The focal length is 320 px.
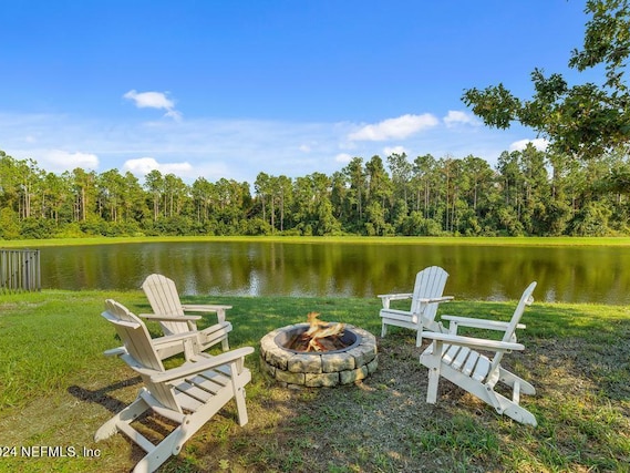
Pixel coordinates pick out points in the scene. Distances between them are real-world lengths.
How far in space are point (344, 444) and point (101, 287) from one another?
13480 millimetres

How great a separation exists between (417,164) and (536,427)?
2011 inches

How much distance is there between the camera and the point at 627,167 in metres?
4.52

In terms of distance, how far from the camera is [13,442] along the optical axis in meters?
2.42

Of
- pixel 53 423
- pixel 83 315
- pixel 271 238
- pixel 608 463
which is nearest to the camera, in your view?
pixel 608 463

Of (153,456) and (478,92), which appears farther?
(478,92)

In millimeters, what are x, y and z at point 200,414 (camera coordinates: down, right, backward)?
(1210, -772, -2227)

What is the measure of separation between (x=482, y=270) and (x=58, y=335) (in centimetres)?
1699

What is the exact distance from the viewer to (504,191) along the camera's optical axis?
43935 millimetres

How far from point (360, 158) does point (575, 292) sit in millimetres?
41293

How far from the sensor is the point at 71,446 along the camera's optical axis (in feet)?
7.70

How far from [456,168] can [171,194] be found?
45447 millimetres

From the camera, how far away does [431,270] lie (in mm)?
4696

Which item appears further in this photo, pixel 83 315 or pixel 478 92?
pixel 83 315

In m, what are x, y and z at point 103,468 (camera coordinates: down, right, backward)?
(1.49, -1.36, -2.13)

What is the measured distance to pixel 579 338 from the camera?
13.5 feet

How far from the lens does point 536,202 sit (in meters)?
40.0

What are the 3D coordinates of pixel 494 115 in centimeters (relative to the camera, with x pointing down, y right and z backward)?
(-143, 213, -374)

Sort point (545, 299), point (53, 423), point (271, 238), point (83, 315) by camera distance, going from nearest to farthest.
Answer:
point (53, 423) → point (83, 315) → point (545, 299) → point (271, 238)

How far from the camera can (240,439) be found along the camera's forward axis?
7.78 feet

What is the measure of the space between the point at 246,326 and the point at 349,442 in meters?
3.12

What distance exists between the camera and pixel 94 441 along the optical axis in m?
2.40

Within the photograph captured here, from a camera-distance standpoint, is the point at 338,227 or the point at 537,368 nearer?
the point at 537,368
